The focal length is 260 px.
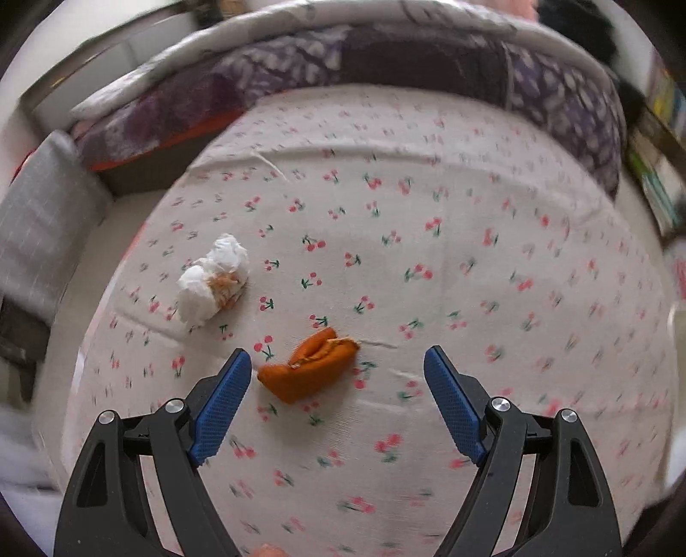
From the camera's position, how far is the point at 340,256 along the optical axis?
18.5cm

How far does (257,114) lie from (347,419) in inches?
15.49

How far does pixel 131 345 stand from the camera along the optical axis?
0.178 m

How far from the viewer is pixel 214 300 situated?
0.158m

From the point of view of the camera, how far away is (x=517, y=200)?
0.182m

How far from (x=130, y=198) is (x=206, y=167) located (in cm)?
92.3

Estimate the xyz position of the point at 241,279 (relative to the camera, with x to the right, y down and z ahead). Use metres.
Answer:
(-0.067, -0.003, 0.176)

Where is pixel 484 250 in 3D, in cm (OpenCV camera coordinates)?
(10.6, -2.5, 16.9)

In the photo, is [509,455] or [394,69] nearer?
[509,455]

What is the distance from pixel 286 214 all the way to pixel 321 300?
8.3cm

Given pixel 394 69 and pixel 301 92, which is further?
pixel 301 92

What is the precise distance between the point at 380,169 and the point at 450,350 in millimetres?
159

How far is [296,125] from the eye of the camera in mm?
269

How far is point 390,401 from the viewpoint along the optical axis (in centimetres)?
13.8

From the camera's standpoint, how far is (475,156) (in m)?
0.207

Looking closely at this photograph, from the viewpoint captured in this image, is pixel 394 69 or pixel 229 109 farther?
pixel 229 109

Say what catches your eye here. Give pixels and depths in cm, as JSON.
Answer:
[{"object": "orange peel", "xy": [311, 368], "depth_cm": 13.4}, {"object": "crumpled white tissue", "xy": [214, 278], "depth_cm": 15.9}, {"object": "cherry-print cloth", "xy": [428, 265], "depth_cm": 17.1}, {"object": "purple-and-white quilt", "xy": [385, 60], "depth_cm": 28.6}]

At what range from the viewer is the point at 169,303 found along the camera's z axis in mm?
190
